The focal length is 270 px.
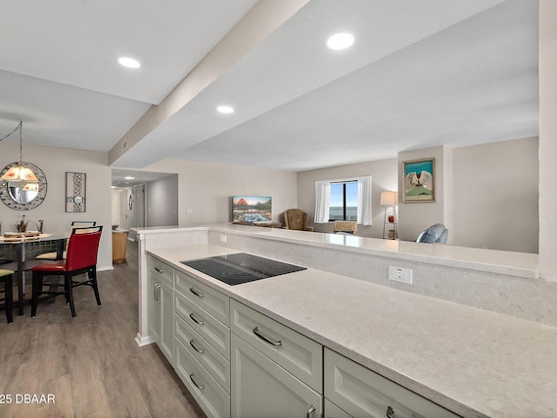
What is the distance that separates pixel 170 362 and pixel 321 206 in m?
6.15

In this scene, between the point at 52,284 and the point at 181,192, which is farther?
the point at 181,192

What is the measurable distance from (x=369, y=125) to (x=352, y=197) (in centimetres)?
363

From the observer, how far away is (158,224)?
7.68 metres

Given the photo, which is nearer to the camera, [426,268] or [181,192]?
[426,268]

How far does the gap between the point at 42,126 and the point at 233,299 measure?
4.07 meters

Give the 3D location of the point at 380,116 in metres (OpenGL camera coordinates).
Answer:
(1.27, 1.14, -3.33)

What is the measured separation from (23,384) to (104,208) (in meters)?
3.99

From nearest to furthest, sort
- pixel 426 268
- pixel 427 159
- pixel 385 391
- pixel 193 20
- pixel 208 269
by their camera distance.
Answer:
pixel 385 391
pixel 426 268
pixel 193 20
pixel 208 269
pixel 427 159

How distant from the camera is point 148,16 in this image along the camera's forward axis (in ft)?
4.82

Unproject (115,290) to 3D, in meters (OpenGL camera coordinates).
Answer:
(-2.43, -1.22, -4.18)

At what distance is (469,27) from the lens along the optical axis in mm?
1669

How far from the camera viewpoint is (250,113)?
240cm

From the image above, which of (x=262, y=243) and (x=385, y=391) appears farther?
(x=262, y=243)

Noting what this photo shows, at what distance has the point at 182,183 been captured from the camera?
21.2 feet

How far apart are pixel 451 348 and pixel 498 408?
0.23m

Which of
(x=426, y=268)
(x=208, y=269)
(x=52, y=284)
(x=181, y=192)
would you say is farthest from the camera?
(x=181, y=192)

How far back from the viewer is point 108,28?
5.20 ft

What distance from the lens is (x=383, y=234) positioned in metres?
6.31

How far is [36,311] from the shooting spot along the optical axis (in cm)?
335

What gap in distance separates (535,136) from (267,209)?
18.8 feet

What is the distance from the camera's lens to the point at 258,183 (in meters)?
7.72

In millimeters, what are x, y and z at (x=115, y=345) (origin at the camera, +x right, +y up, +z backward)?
(-1477, -1236, -2537)
